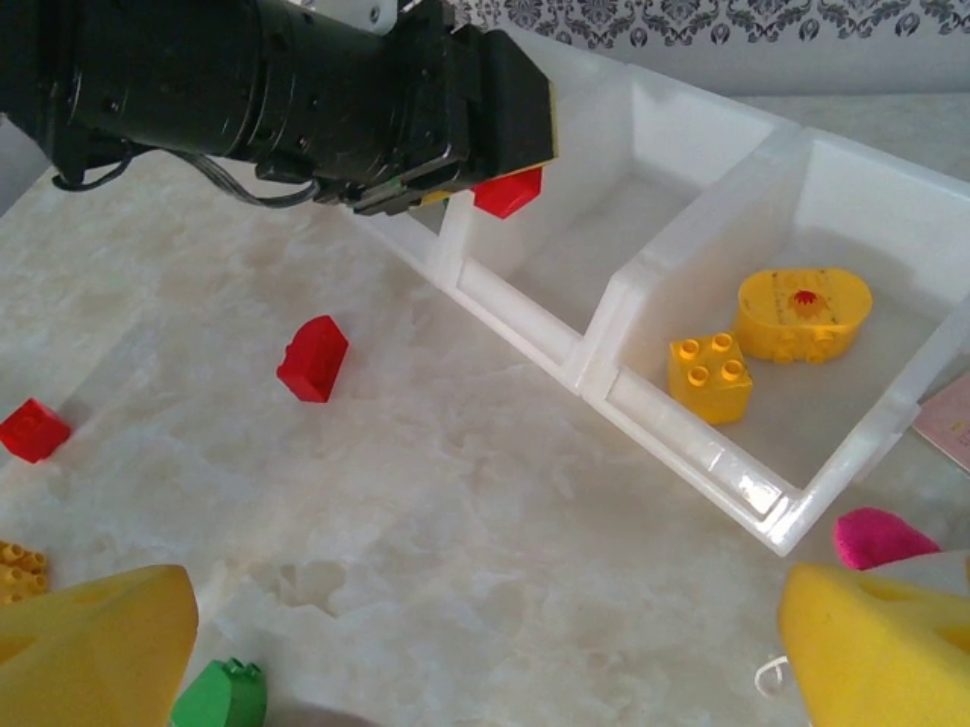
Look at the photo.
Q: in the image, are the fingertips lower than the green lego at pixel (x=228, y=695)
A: no
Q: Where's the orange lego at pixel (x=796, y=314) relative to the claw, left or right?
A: right
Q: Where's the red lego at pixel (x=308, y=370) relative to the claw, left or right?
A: left
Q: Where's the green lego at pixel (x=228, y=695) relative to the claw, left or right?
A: left
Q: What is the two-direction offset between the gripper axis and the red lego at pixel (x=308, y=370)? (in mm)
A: left 107mm / down 85mm
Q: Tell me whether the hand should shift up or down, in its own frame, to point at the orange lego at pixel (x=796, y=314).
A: down
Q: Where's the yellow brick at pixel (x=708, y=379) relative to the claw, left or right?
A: right
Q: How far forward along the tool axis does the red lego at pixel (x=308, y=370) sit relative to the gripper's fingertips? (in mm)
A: approx. 258mm
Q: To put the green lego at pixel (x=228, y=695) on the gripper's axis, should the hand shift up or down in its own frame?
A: down
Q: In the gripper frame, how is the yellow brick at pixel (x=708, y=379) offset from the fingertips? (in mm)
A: right 107mm / down 56mm / forward 187mm
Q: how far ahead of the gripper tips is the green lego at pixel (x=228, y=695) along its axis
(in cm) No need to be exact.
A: approx. 11cm
